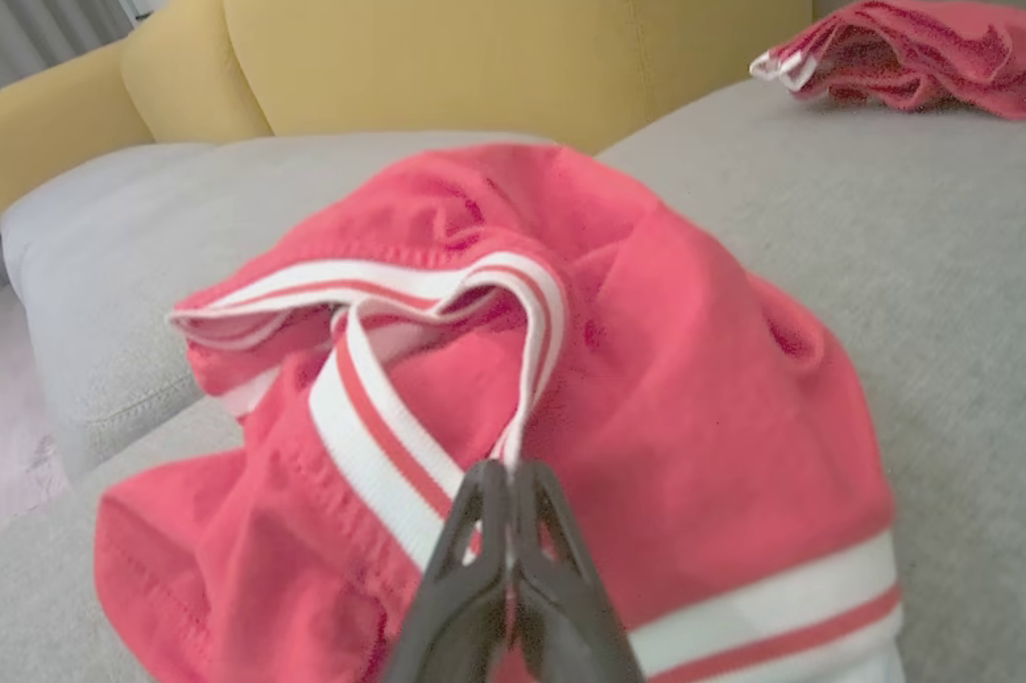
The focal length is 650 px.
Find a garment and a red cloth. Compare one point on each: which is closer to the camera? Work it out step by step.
Garment: pixel (499, 311), depth ≈ 13.0 cm
Red cloth: pixel (909, 52), depth ≈ 30.4 cm
Depths: 13.0 < 30.4
Closer to the camera: garment
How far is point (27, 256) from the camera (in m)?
1.110
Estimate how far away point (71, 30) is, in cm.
269.5
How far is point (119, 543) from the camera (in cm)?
16.2
